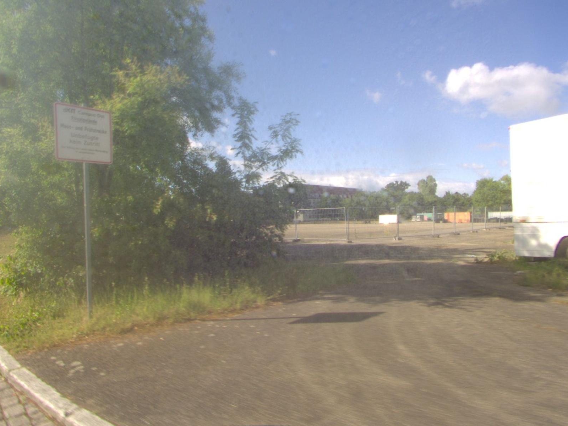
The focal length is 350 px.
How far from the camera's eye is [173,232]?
6616mm

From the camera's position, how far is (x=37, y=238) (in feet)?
25.7

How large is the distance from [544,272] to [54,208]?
11.3 m

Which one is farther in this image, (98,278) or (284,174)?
(284,174)

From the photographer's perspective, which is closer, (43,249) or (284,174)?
(43,249)

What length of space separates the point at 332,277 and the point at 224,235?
107 inches

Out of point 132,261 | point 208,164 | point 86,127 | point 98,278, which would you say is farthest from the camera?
point 208,164

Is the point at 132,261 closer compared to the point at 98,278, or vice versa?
the point at 98,278

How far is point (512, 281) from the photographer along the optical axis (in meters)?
8.03

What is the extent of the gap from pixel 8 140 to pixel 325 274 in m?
6.68

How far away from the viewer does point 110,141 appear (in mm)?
4979

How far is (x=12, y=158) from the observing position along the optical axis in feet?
19.2

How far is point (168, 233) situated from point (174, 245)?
3.18ft

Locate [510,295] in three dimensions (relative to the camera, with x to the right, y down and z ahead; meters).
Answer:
(4.13, 1.45, 6.62)

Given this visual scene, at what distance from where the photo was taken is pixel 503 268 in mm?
9774

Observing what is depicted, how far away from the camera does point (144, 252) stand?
7170mm

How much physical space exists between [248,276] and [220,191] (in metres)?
2.01

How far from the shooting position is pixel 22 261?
638 cm

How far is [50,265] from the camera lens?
5535 mm

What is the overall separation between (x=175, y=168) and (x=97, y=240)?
1.99m

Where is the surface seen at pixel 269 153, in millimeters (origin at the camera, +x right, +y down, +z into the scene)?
(-391, -1476, 9053)

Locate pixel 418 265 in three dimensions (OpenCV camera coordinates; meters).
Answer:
(4.11, 1.54, 10.95)

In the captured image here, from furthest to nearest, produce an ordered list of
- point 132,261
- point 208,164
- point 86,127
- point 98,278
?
point 208,164 → point 132,261 → point 98,278 → point 86,127
